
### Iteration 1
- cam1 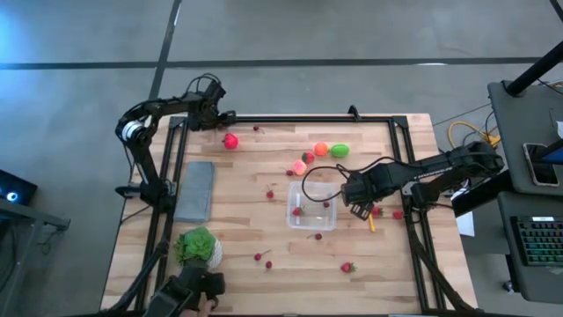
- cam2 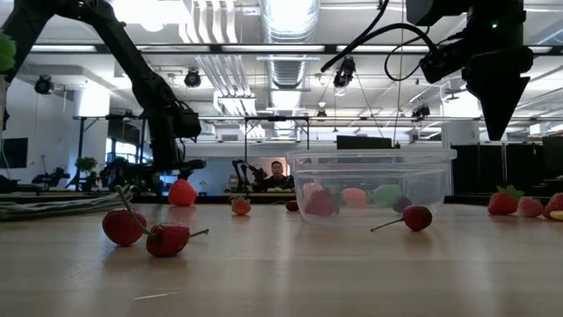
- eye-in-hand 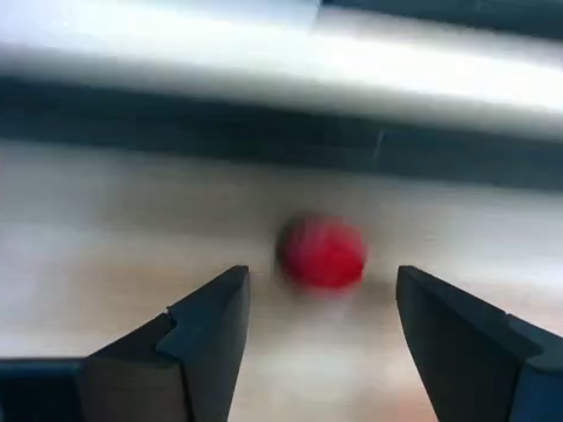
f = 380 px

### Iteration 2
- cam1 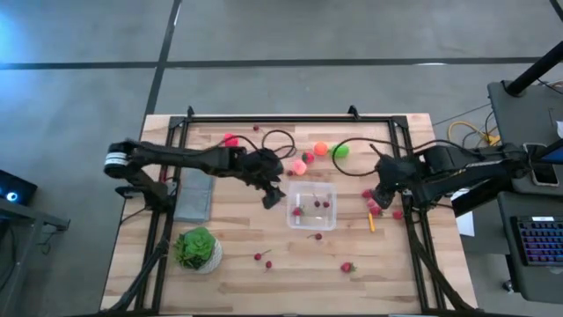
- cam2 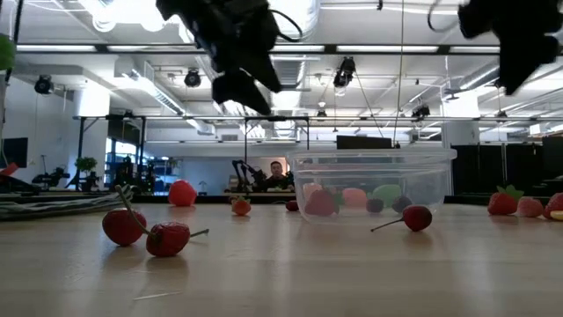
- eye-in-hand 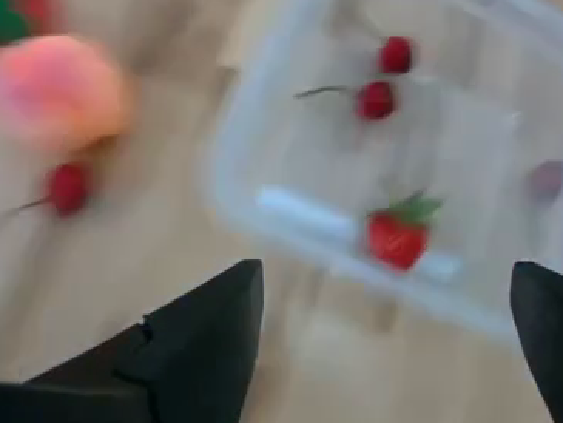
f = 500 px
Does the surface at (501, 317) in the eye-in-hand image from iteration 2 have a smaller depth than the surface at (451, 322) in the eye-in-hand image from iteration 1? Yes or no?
No
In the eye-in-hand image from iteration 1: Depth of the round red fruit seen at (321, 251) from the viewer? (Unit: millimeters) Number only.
106
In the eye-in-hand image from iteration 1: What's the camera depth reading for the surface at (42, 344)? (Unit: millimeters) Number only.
109
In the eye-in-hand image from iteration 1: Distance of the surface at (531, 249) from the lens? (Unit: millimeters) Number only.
119
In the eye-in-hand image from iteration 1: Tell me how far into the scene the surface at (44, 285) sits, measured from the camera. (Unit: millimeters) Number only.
107
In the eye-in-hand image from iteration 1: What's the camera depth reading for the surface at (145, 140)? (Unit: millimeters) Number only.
105
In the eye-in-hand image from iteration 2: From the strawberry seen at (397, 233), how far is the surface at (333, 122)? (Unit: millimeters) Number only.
73
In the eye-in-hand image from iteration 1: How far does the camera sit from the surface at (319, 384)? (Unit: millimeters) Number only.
118
